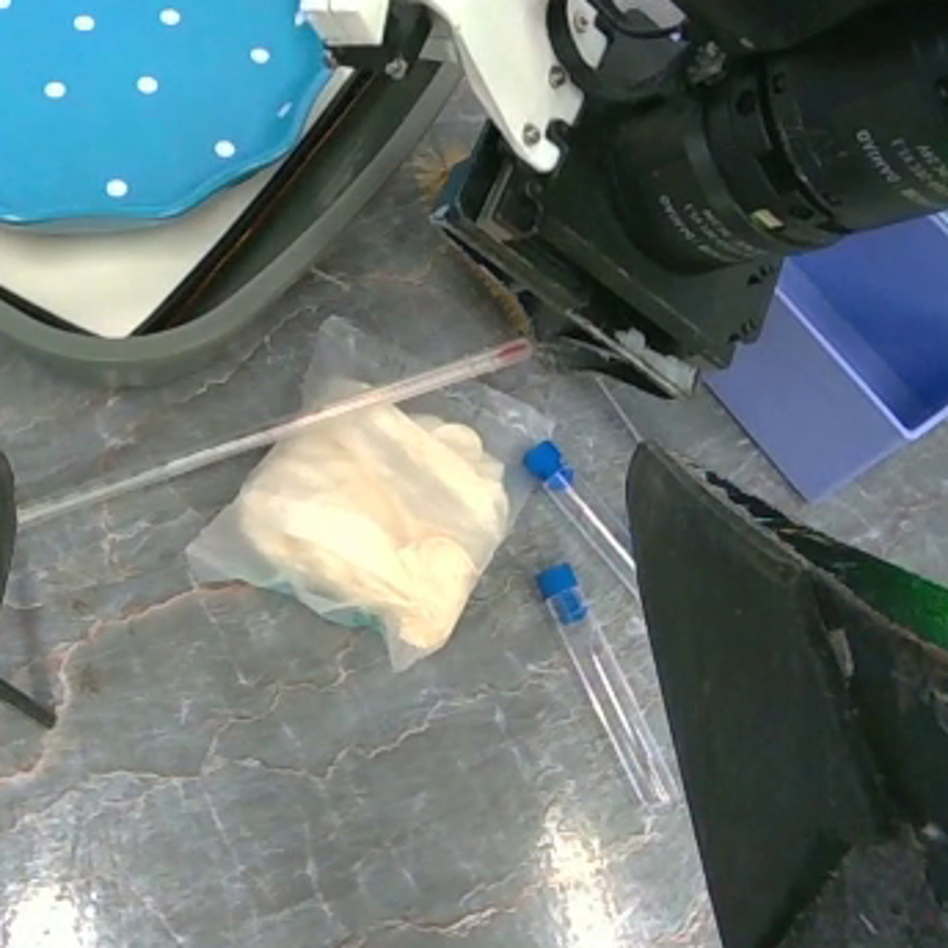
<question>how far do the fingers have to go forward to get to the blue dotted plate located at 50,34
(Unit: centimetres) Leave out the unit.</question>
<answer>26.9</answer>
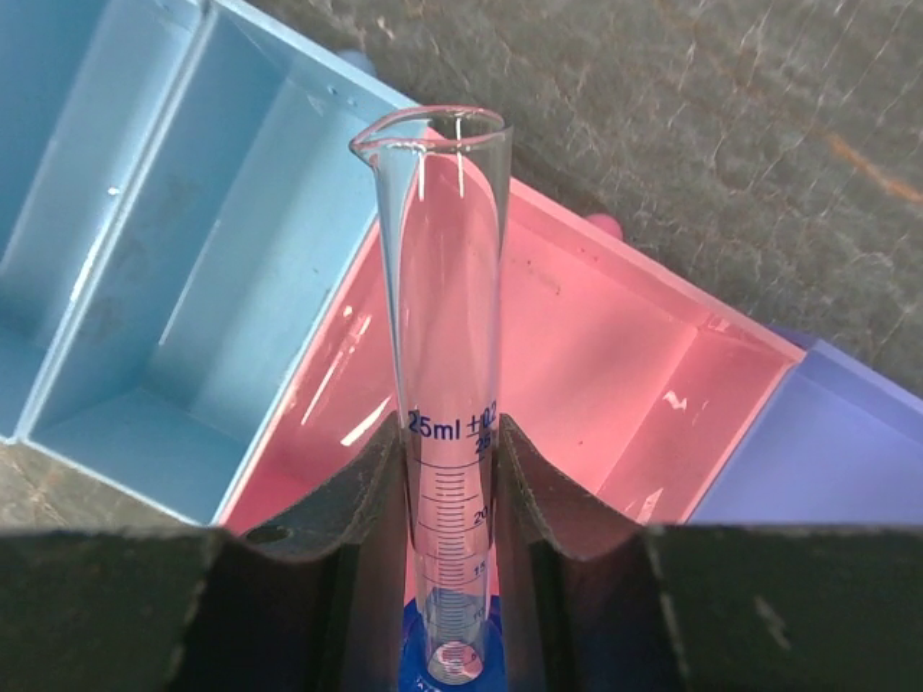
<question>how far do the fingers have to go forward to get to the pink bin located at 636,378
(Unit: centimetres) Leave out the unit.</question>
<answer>7.9</answer>
